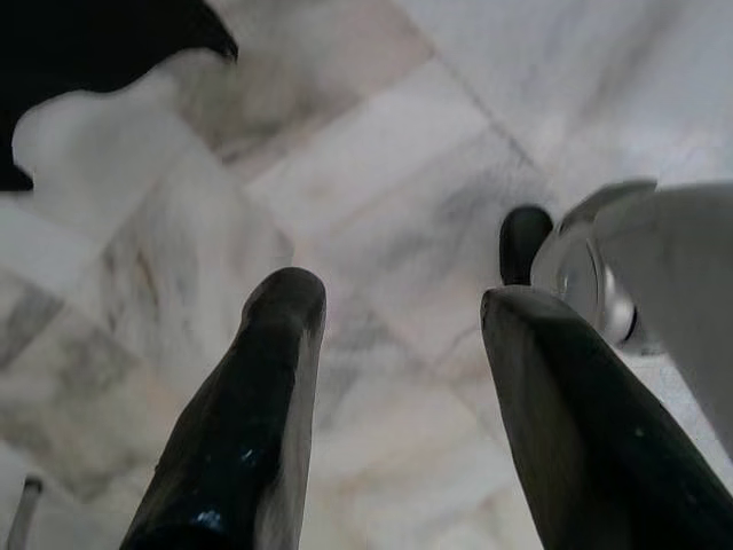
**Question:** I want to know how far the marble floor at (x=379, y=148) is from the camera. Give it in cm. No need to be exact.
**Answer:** Roughly 61cm

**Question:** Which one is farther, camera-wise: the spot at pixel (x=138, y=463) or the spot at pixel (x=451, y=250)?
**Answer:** The spot at pixel (x=138, y=463)

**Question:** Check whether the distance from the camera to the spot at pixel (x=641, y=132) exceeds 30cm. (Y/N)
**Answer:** Y

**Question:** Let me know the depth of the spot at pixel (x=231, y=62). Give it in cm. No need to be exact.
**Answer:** Roughly 62cm

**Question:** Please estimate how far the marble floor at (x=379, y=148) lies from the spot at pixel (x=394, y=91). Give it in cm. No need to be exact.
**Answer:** Roughly 7cm

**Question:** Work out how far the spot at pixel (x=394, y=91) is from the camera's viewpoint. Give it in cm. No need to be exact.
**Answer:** Roughly 59cm

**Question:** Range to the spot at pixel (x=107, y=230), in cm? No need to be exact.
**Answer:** Roughly 69cm

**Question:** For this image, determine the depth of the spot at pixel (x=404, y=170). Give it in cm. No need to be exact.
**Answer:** Roughly 61cm

